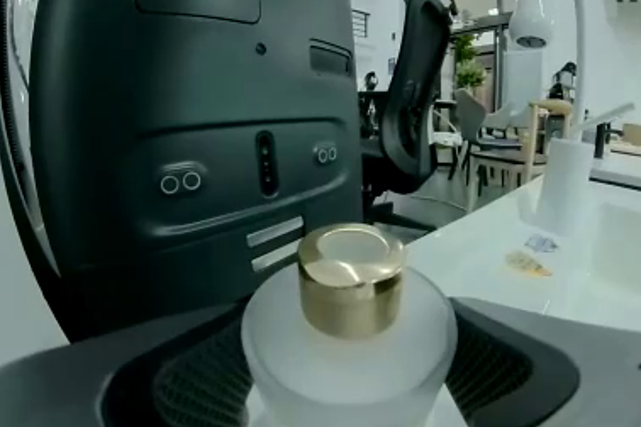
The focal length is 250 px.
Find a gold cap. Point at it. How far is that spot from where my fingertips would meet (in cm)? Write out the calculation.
Where the fingertips would meet: pixel (368, 299), depth ≈ 11.0 cm
Gold cap: pixel (350, 265), depth ≈ 6.1 cm
Ahead = object depth - fingertip depth = 6.1 - 11.0 = -4.9 cm
Right of the fingertips ≈ -0.8 cm
Down from the fingertips ≈ -3.3 cm
Total distance = √(ahead² + right² + down²) = √((-4.9)² + (-0.8)² + (-3.3)²) = 6.0 cm
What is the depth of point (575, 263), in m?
0.221
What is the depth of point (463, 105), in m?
1.835
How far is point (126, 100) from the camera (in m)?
0.210
